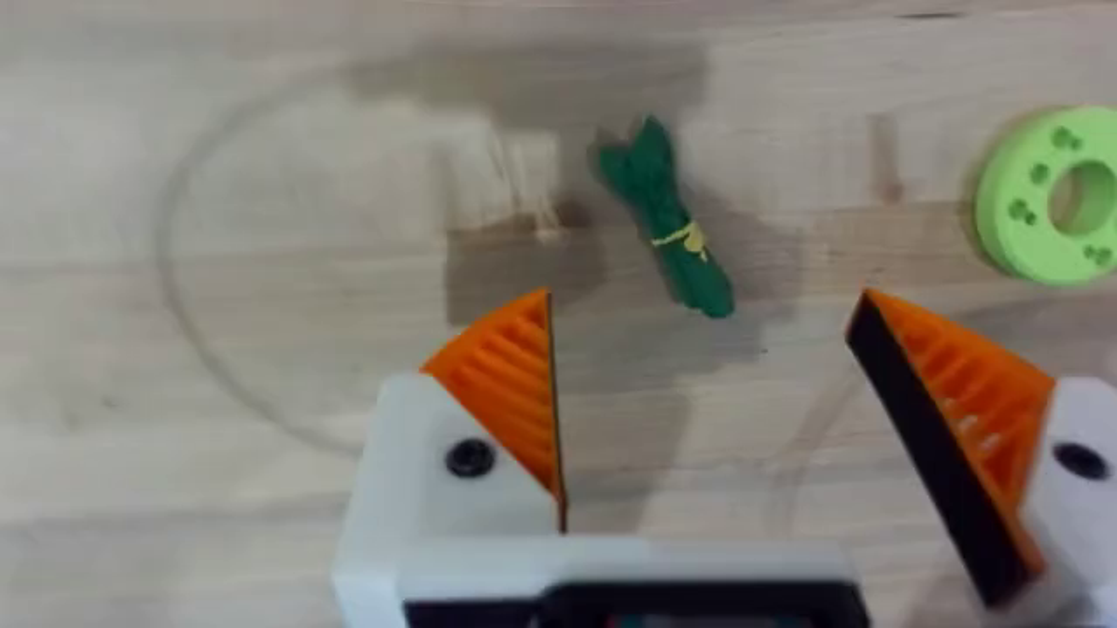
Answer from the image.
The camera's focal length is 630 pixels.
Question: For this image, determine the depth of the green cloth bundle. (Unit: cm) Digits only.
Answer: 32.6

